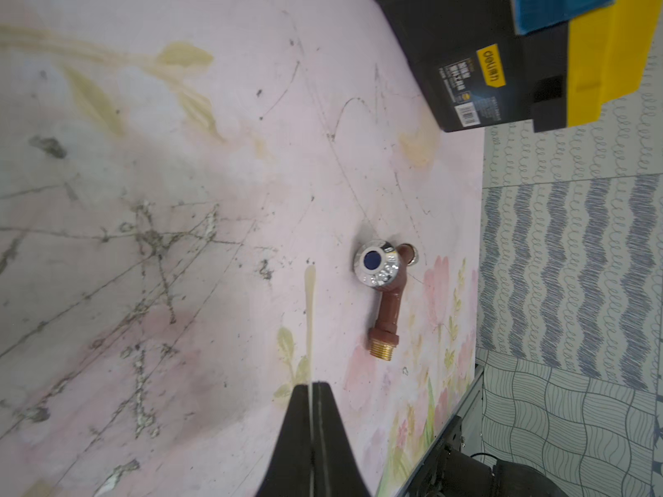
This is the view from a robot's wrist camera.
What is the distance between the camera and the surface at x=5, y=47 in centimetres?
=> approx. 8.3 centimetres
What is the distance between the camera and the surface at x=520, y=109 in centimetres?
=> approx. 32.7 centimetres
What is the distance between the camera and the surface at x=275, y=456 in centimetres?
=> approx. 6.6 centimetres
